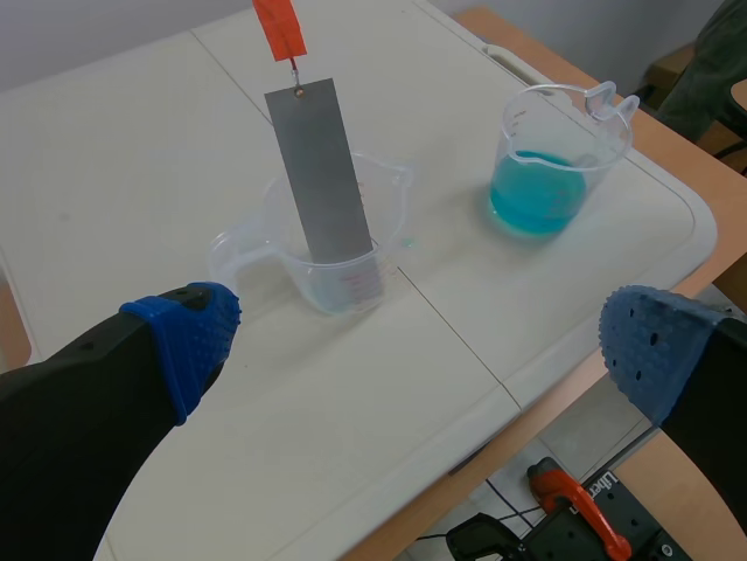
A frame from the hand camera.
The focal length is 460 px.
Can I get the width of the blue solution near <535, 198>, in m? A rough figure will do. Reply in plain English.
Edge to edge, the blue solution near <535, 198> spans 0.07m.

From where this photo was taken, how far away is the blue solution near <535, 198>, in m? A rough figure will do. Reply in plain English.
As far as I can tell, the blue solution near <535, 198> is 0.35m from the camera.

